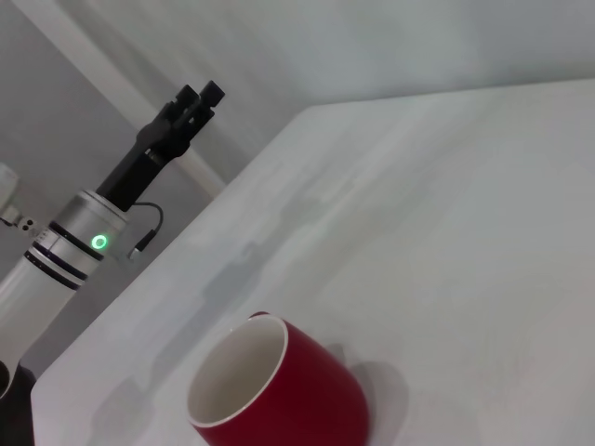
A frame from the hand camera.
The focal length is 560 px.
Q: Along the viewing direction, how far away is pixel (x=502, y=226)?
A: 0.390 meters
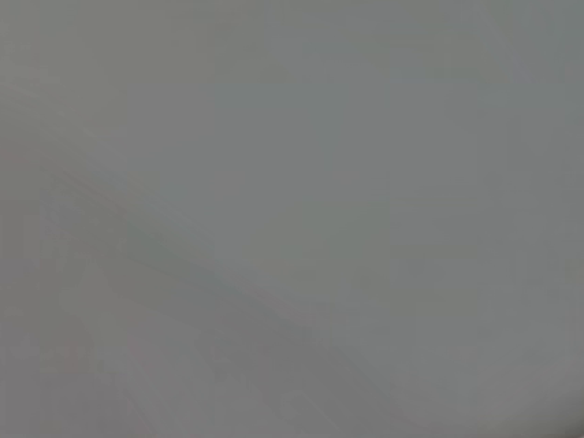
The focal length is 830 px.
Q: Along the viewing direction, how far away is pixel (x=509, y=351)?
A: 0.390 meters
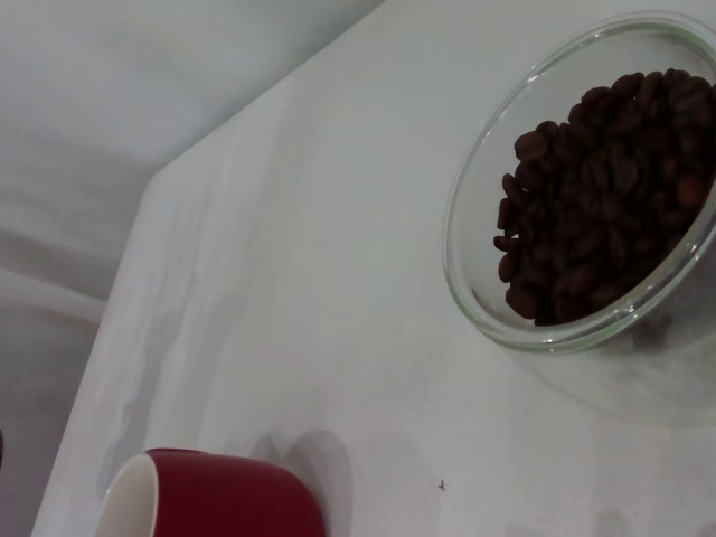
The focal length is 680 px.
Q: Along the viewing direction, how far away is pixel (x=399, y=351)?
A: 0.309 meters
